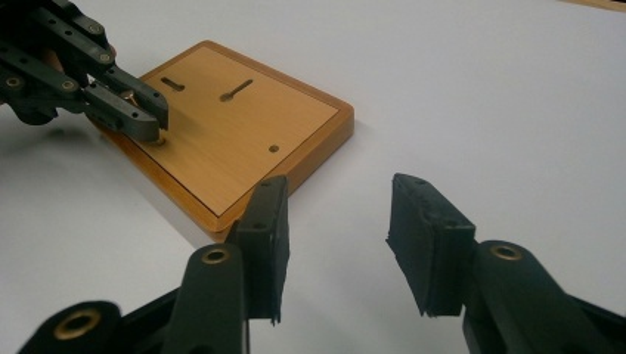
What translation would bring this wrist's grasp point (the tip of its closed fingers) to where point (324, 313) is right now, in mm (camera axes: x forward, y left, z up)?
(45, 3, -61)

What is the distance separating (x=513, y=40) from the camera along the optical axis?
0.278 m

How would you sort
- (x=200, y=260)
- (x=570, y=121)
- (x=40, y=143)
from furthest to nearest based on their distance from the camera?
1. (x=40, y=143)
2. (x=570, y=121)
3. (x=200, y=260)

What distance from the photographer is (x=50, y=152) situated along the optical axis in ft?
0.810

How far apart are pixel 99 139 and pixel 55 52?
71 mm

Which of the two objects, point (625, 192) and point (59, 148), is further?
point (59, 148)

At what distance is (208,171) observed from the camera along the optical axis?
19.2cm

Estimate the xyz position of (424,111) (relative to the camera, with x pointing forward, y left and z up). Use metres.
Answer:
(0.236, -0.082, 0.048)

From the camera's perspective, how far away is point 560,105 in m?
0.226

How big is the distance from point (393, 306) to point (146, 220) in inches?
6.07

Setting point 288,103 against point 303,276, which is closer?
point 303,276

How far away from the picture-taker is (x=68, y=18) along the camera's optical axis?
0.646 ft

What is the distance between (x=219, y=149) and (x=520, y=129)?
0.658 feet

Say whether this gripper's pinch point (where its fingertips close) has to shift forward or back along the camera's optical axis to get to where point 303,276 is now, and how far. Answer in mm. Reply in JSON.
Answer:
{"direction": "forward", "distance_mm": 57}

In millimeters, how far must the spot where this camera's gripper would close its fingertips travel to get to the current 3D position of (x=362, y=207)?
82

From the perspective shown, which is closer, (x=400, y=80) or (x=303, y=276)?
(x=303, y=276)

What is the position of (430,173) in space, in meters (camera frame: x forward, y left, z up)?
(0.202, -0.074, 0.002)

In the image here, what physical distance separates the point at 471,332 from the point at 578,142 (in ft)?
0.661

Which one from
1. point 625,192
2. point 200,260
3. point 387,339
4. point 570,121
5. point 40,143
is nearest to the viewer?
point 200,260

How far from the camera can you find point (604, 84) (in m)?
0.234

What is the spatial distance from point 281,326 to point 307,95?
14.8 centimetres

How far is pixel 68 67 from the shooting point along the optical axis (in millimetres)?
203

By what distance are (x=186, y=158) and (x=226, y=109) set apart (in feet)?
0.154

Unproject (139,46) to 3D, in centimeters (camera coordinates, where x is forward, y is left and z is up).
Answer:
(33.4, 18.1, 13.7)

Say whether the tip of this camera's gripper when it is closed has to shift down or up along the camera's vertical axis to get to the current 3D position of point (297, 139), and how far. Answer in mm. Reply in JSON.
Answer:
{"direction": "up", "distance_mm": 30}

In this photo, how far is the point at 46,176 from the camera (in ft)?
0.763

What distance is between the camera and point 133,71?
0.306 metres
